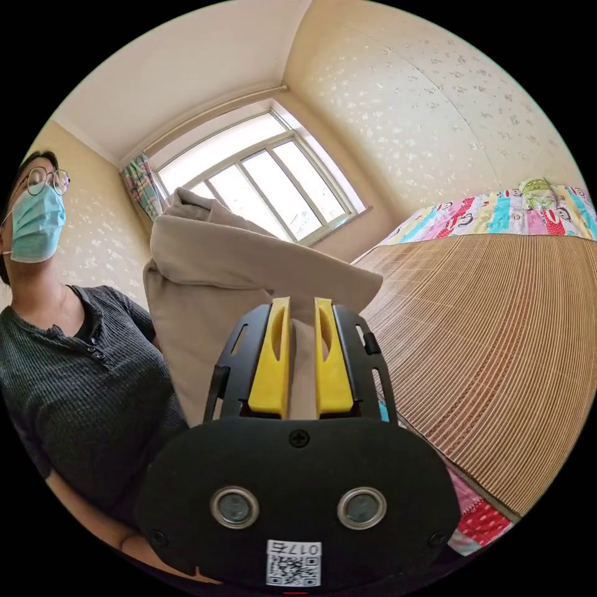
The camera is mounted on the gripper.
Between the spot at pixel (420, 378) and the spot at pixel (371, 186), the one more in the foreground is the spot at pixel (420, 378).
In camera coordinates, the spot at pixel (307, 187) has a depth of 1.6 m.
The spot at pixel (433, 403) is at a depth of 0.2 m.
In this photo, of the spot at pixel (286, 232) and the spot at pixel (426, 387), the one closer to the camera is the spot at pixel (426, 387).
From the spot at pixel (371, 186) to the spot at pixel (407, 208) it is 0.4 m.
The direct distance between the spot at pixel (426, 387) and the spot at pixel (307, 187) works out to 1.9 m.
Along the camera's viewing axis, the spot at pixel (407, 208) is 1.3 m out.
